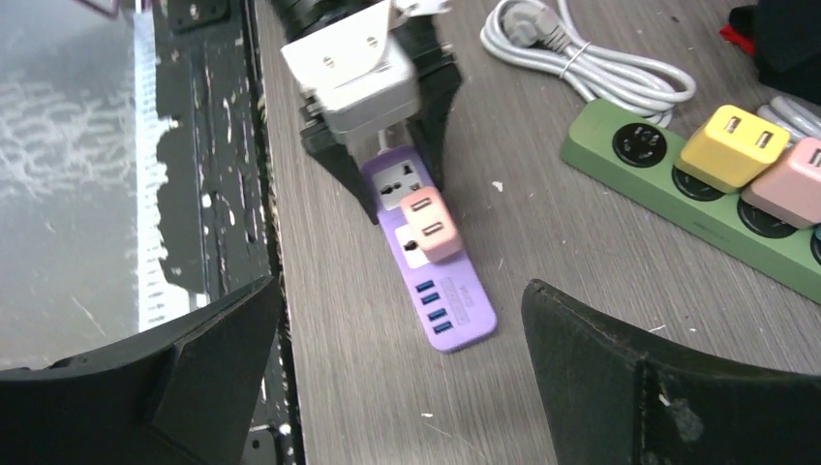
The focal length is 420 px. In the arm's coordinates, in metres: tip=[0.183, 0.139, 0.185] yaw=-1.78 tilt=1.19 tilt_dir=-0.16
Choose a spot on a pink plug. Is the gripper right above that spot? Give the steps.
Pink plug: at (432, 225)
Spot straight below the gripper: (430, 329)
Error right in the image ≈ 0.006 m
Error up in the image ≈ 0.059 m
Image right, in the arm's axes = (cos(yaw), sin(yaw)) = (cos(-1.78), sin(-1.78)) = (-0.208, -0.978)
Image up, in the arm's axes = (-sin(yaw), cos(yaw)) = (0.978, -0.208)
Move = error right × image right + error up × image up = 0.006 × (-0.208, -0.978) + 0.059 × (0.978, -0.208) = (0.056, -0.018) m
Goal = tip + move = (0.183, 0.139) + (0.056, -0.018) = (0.239, 0.121) m
Distance to move = √(0.056² + (-0.018)²) = 0.059 m
Lined up (within 0.02 m)? 0.059 ≥ 0.02, so no
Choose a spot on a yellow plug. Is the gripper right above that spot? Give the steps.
Yellow plug: at (740, 142)
Spot straight below the gripper: (430, 329)
Error right in the image ≈ 0.186 m
Error up in the image ≈ 0.096 m
Image right, in the arm's axes = (cos(yaw), sin(yaw)) = (cos(-1.78), sin(-1.78)) = (-0.208, -0.978)
Image up, in the arm's axes = (-sin(yaw), cos(yaw)) = (0.978, -0.208)
Move = error right × image right + error up × image up = 0.186 × (-0.208, -0.978) + 0.096 × (0.978, -0.208) = (0.055, -0.202) m
Goal = tip + move = (0.183, 0.139) + (0.055, -0.202) = (0.238, -0.063) m
Distance to move = √(0.055² + (-0.202)²) = 0.209 m
Lined up (within 0.02 m)? 0.209 ≥ 0.02, so no
